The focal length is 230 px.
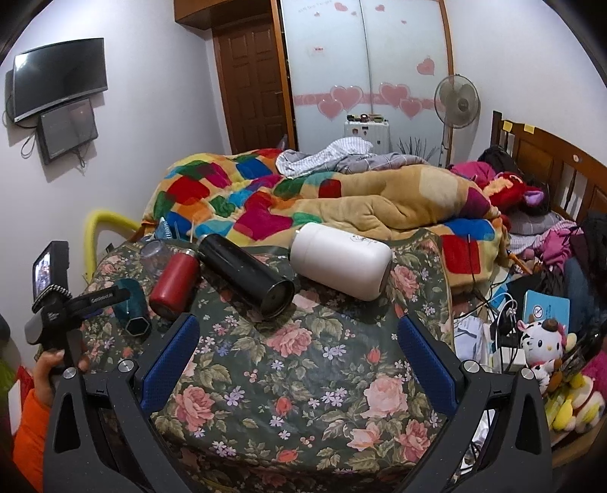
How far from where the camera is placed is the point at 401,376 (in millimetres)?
231

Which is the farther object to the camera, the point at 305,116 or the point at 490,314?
the point at 305,116

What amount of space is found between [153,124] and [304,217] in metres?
1.714

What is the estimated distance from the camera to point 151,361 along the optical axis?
71 mm

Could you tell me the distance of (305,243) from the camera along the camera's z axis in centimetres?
32.5

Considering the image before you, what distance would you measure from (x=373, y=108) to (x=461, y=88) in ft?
2.771

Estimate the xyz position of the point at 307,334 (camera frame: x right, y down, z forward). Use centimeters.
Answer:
(1.6, 11.0, 29.7)

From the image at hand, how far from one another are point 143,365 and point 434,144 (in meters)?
2.391

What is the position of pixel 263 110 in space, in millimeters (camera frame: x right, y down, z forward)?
(-385, -1664, 2399)

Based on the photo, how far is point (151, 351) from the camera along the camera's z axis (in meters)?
0.076

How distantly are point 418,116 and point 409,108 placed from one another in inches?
4.42

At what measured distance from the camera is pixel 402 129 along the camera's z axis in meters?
1.750

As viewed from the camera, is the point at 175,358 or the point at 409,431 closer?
the point at 175,358

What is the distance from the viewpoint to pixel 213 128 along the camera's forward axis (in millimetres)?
2428

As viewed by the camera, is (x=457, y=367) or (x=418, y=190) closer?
(x=457, y=367)

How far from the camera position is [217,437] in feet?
0.642

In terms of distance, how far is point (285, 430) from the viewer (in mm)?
201

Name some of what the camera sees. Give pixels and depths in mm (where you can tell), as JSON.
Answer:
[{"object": "quilt", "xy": [304, 360], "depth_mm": 269}, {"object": "colourful blanket", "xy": [266, 190]}]
